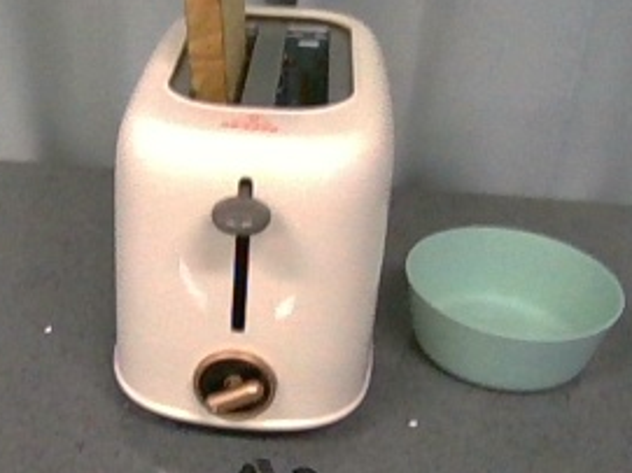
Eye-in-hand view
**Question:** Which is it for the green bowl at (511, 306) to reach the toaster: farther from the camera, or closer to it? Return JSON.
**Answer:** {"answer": "closer"}

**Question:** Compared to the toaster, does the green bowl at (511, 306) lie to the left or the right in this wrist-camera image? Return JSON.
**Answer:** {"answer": "right"}

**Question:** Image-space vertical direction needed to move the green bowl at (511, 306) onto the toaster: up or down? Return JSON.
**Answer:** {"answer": "up"}

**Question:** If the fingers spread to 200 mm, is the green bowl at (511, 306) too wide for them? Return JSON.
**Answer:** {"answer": false}

